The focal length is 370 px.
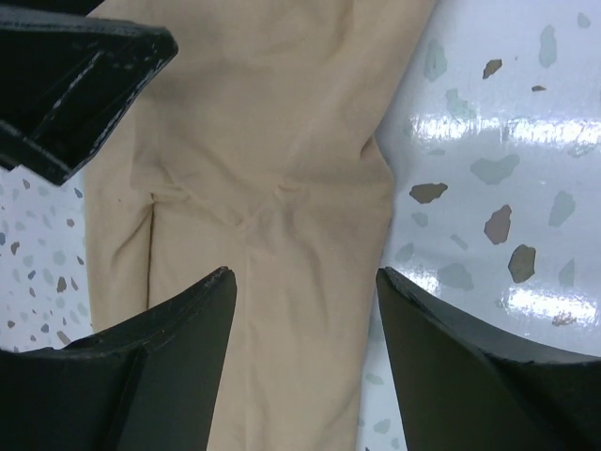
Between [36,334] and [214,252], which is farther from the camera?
[36,334]

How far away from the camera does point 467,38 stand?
0.18 m

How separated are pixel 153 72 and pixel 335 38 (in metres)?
0.10

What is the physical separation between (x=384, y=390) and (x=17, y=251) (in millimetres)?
381

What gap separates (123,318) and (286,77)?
23.4 centimetres

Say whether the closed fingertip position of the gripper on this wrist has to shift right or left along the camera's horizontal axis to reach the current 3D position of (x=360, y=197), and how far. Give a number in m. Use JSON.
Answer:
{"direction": "right", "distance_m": 0.032}

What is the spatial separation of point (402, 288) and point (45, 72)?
0.519 ft

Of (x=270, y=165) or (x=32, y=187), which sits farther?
(x=32, y=187)

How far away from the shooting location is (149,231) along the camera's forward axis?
0.29m

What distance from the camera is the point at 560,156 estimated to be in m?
0.17

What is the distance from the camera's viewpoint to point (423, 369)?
92 millimetres

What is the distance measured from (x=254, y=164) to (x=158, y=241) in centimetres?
10.6

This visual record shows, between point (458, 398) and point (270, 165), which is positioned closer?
point (458, 398)

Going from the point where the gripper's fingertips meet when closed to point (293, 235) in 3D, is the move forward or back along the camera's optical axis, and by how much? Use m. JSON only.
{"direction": "forward", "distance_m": 0.088}

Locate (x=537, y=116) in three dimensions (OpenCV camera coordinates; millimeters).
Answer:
(110, -55, 175)

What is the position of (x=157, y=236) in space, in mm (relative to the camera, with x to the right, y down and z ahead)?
(-116, 4, 283)

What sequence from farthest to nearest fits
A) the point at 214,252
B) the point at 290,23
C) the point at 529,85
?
the point at 214,252
the point at 290,23
the point at 529,85

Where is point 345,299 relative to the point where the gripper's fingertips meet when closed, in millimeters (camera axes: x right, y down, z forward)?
(25, 25, 84)

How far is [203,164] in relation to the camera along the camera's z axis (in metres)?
0.26

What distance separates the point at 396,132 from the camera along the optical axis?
0.663 feet

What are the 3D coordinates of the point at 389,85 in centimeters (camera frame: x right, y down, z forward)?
(4.3, -7.8, 19.7)

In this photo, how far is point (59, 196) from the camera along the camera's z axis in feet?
1.08

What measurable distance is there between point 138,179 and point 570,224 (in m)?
0.28

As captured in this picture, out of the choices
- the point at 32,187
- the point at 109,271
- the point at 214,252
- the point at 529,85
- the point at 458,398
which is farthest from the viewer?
the point at 32,187

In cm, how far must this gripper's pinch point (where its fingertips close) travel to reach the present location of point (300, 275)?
9.2

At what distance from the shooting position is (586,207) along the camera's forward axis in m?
0.17

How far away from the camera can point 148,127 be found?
26.9cm
